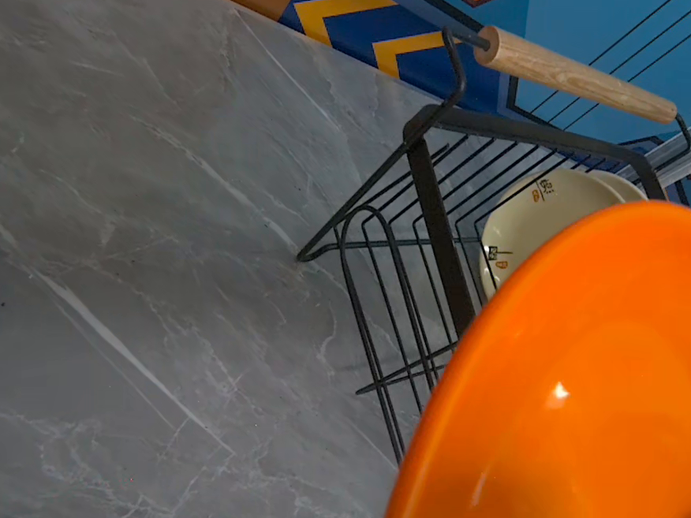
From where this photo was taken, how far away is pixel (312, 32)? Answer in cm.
Its depth is about 53 cm.
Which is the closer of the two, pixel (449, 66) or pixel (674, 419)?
Pixel (674, 419) sits closer.
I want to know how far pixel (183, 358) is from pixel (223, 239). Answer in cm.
Somewhere around 8 cm.
